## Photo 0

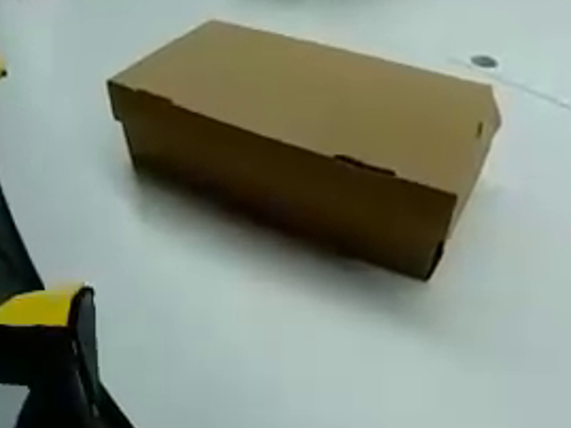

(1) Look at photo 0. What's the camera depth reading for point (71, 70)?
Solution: 56.2 centimetres
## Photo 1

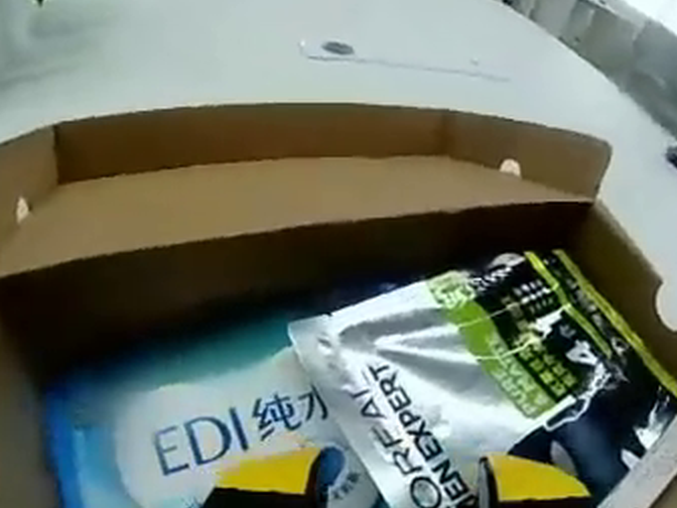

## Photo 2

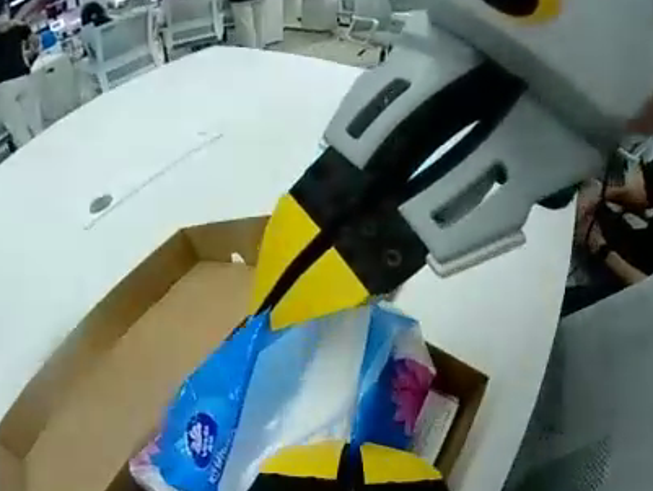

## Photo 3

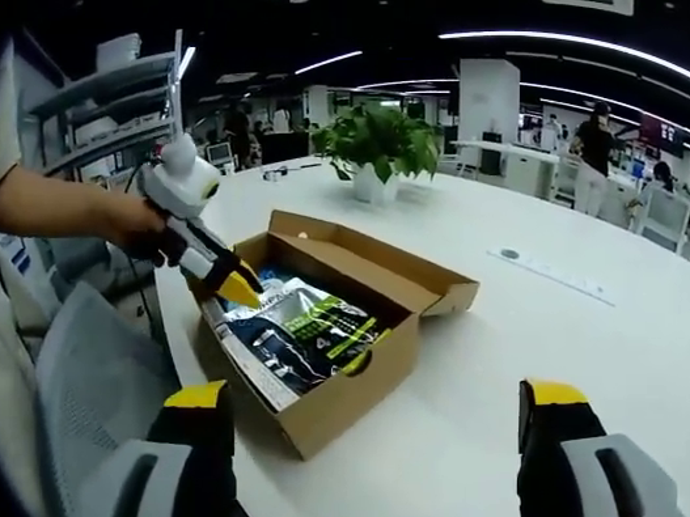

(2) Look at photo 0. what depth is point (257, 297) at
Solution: 31.6 centimetres
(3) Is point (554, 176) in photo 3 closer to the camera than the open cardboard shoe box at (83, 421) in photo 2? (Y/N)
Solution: N
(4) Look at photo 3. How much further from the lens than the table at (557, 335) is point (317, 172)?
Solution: 104.8 centimetres
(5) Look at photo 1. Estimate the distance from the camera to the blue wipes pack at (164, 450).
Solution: 13.5 centimetres
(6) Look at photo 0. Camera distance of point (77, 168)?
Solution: 41.4 centimetres
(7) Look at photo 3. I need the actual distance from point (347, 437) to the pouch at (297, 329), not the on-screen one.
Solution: 12.0 centimetres
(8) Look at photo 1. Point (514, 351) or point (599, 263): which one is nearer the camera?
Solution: point (514, 351)
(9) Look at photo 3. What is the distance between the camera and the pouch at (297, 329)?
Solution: 27.3 centimetres
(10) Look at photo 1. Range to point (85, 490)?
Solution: 12.0 centimetres
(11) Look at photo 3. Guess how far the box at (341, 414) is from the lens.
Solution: 20.8 centimetres
